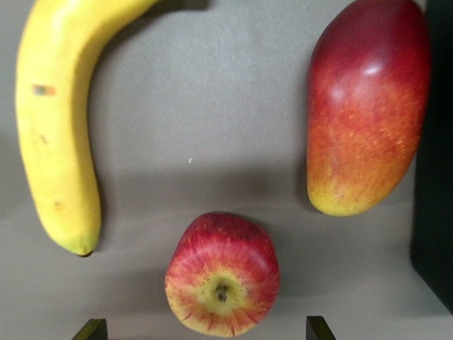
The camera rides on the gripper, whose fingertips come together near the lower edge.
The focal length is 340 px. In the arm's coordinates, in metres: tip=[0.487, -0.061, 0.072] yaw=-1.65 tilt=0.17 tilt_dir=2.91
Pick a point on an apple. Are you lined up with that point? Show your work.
Apple: pixel (222, 276)
Spot straight below the gripper: (212, 301)
Error right in the picture ≈ 0.006 m
Error up in the picture ≈ 0.015 m
Picture right, in the arm's axes = (cos(yaw), sin(yaw)) = (cos(-1.65), sin(-1.65)) = (-0.079, -0.997)
Picture up, in the arm's axes = (-sin(yaw), cos(yaw)) = (0.997, -0.079)
Move = error right · picture right + error up · picture up = 0.006 · (-0.079, -0.997) + 0.015 · (0.997, -0.079) = (0.014, -0.007) m
Goal = tip + move = (0.487, -0.061) + (0.014, -0.007) = (0.501, -0.068) m
Distance to move = √(0.014² + (-0.007)²) = 0.016 m
Lined up (within 0.02 m)? 0.016 < 0.02, so yes
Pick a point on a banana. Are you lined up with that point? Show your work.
Banana: pixel (74, 19)
Spot straight below the gripper: (212, 301)
Error right in the picture ≈ -0.069 m
Error up in the picture ≈ 0.149 m
Picture right, in the arm's axes = (cos(yaw), sin(yaw)) = (cos(-1.65), sin(-1.65)) = (-0.079, -0.997)
Picture up, in the arm's axes = (-sin(yaw), cos(yaw)) = (0.997, -0.079)
Move = error right · picture right + error up · picture up = -0.069 · (-0.079, -0.997) + 0.149 · (0.997, -0.079) = (0.154, 0.057) m
Goal = tip + move = (0.487, -0.061) + (0.154, 0.057) = (0.641, -0.004) m
Distance to move = √(0.154² + 0.057²) = 0.164 m
Lined up (within 0.02 m)? 0.164 ≥ 0.02, so no
